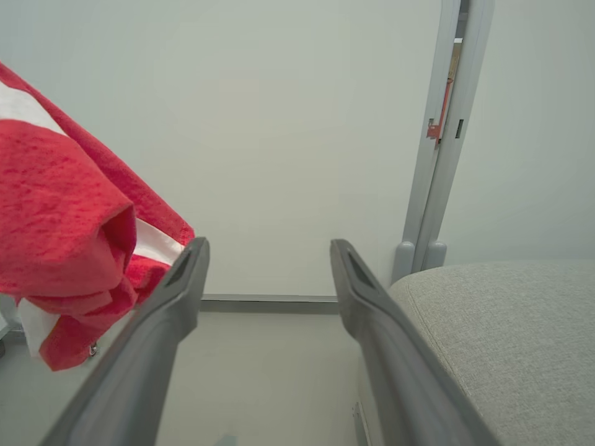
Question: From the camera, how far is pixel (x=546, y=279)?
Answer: 37.4 centimetres.

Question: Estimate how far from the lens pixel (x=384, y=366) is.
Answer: 7.1 centimetres.

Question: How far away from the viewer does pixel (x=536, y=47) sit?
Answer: 52.0 centimetres.

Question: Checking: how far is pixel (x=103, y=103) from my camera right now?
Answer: 52.0 centimetres.

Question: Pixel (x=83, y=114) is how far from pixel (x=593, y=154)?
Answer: 94.9 centimetres.

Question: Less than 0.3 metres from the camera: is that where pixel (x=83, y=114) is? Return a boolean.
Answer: False

